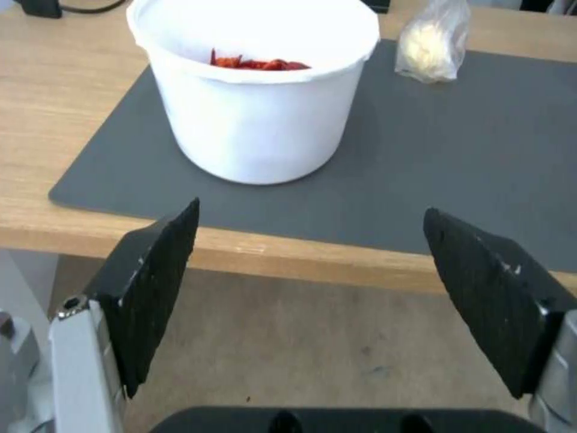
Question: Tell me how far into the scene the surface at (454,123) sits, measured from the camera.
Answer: ~15.0 in

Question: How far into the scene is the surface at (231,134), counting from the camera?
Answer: ~9.8 in

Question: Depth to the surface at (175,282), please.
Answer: ~4.2 in

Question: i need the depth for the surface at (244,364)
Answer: ~40.7 in

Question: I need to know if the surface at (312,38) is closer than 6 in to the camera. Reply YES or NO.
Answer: NO

